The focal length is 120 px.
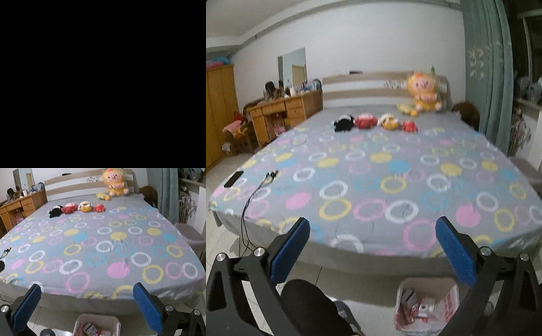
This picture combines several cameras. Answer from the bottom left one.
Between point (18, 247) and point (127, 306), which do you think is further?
point (18, 247)

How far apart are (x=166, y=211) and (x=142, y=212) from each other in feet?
1.467

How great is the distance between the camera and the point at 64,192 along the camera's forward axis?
77.68 inches

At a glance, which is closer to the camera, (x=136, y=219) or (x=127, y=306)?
(x=127, y=306)

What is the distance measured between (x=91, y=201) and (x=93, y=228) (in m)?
0.953

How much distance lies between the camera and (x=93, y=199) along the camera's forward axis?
1685mm

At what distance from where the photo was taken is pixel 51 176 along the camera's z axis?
182.4 centimetres

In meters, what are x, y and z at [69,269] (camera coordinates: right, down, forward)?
(-0.156, 0.083, 0.519)

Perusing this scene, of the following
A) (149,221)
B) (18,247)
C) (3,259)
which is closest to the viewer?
(3,259)

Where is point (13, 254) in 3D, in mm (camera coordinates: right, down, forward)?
(-656, 20, 657)

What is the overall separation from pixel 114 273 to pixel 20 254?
0.648 meters

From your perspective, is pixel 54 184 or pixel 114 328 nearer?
pixel 114 328

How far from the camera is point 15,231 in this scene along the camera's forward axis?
102.2 centimetres

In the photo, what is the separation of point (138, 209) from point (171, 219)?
442 millimetres

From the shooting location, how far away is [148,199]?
62.42 inches

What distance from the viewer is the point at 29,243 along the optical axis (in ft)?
2.484

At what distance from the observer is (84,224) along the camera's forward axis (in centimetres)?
93.0

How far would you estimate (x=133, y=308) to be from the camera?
49.2 centimetres

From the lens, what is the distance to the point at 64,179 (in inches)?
72.02

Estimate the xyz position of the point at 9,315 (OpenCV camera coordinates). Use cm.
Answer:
(-6.9, 4.9, 5.6)

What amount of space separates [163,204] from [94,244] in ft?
3.729

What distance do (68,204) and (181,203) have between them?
1347 millimetres

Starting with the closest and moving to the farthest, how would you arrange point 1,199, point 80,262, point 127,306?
1. point 127,306
2. point 80,262
3. point 1,199
